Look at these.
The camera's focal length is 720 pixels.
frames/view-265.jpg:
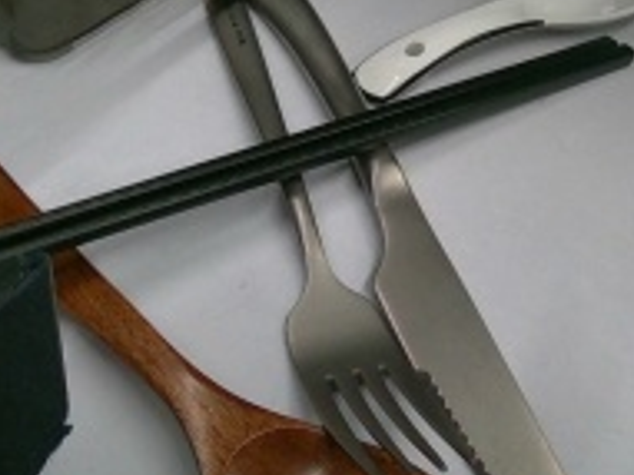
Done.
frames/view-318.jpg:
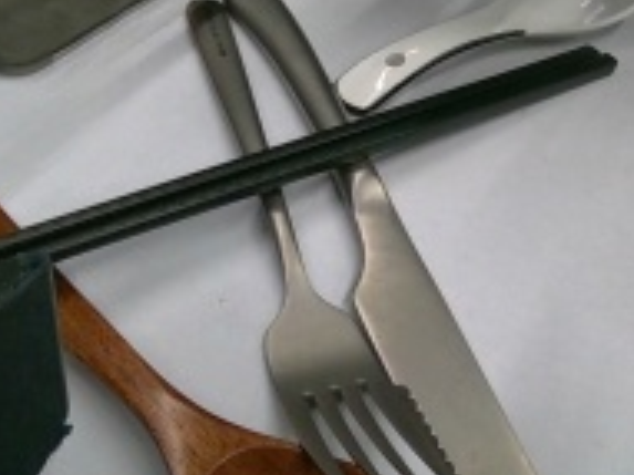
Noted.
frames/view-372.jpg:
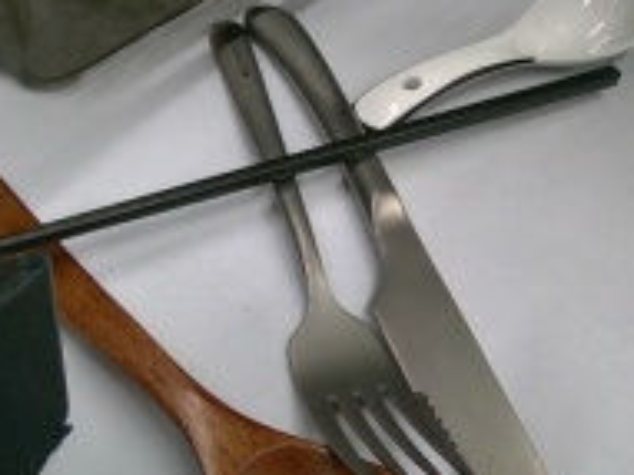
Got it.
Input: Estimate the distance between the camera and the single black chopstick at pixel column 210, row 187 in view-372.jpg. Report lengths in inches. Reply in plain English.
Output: The camera is separated from the single black chopstick at pixel column 210, row 187 in view-372.jpg by 7.6 inches.
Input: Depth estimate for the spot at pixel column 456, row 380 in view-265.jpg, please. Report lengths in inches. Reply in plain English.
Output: Relative to the camera, the spot at pixel column 456, row 380 in view-265.jpg sits at a depth of 6.0 inches.
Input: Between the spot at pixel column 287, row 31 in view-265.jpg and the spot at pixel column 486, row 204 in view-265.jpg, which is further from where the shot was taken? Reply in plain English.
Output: Between the spot at pixel column 486, row 204 in view-265.jpg and the spot at pixel column 287, row 31 in view-265.jpg, the more distant from the lens is the spot at pixel column 287, row 31 in view-265.jpg.
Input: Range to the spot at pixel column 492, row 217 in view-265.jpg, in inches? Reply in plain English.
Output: The camera is separated from the spot at pixel column 492, row 217 in view-265.jpg by 7.4 inches.
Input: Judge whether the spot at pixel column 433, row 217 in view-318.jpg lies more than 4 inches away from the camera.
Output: yes
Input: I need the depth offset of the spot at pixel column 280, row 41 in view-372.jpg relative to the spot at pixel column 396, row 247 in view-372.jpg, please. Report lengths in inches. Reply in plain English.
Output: The difference in camera distance, the spot at pixel column 280, row 41 in view-372.jpg minus the spot at pixel column 396, row 247 in view-372.jpg, is 2.3 inches.
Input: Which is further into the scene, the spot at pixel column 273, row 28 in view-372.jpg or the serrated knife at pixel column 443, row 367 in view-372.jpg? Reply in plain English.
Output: Between the spot at pixel column 273, row 28 in view-372.jpg and the serrated knife at pixel column 443, row 367 in view-372.jpg, the more distant from the lens is the spot at pixel column 273, row 28 in view-372.jpg.
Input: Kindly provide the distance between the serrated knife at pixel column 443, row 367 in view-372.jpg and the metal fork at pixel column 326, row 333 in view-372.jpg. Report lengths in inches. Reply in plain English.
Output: As the crow flies, the serrated knife at pixel column 443, row 367 in view-372.jpg to the metal fork at pixel column 326, row 333 in view-372.jpg is 1.1 inches.
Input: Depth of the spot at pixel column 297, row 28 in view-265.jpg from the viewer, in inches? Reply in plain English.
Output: Relative to the camera, the spot at pixel column 297, row 28 in view-265.jpg sits at a depth of 9.1 inches.
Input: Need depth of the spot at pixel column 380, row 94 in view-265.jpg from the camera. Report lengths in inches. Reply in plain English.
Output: Relative to the camera, the spot at pixel column 380, row 94 in view-265.jpg sits at a depth of 8.4 inches.
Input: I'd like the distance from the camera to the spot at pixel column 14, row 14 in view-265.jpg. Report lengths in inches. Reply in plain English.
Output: The depth at the spot at pixel column 14, row 14 in view-265.jpg is 8.2 inches.
